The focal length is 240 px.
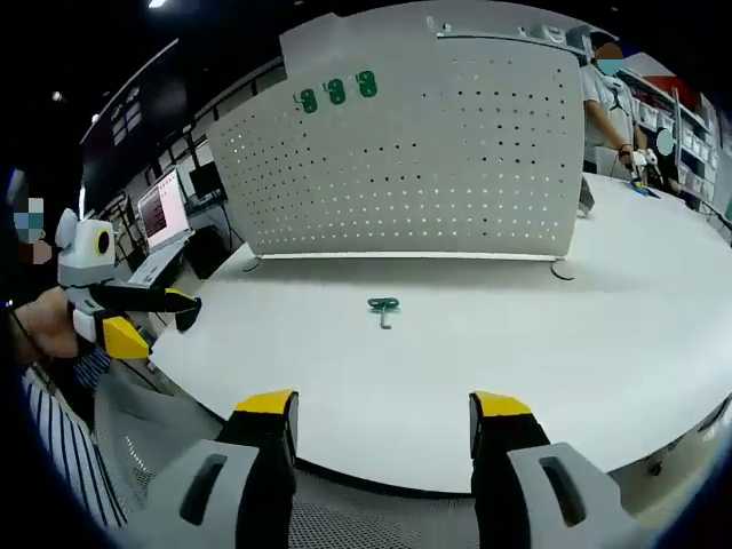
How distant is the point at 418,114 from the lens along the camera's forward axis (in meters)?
0.284

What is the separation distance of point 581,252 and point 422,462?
0.469 m

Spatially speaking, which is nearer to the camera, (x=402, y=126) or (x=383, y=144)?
(x=402, y=126)

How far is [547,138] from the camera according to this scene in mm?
242

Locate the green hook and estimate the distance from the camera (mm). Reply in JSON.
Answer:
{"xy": [383, 309], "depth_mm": 347}

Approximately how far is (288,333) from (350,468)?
0.226 meters

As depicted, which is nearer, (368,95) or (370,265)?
(368,95)

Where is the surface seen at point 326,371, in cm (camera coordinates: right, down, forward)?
(-6.8, 11.5, 28.6)

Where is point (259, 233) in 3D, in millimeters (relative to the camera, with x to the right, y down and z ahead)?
(-293, -113, 525)

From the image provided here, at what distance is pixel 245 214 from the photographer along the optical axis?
1.631 feet

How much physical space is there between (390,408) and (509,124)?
39.6 cm

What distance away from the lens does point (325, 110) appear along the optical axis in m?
0.308

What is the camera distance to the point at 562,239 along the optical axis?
0.331m

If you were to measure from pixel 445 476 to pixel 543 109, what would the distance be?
45.7cm

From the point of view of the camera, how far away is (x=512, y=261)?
38.3 centimetres

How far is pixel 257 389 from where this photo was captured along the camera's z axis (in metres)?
0.274

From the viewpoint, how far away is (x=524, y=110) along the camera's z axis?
0.751 feet

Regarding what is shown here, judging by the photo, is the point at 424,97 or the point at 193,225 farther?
the point at 193,225

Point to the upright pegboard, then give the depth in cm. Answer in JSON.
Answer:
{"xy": [458, 160], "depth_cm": 31.4}

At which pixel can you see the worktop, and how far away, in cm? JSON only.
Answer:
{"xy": [549, 343], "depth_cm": 24.4}
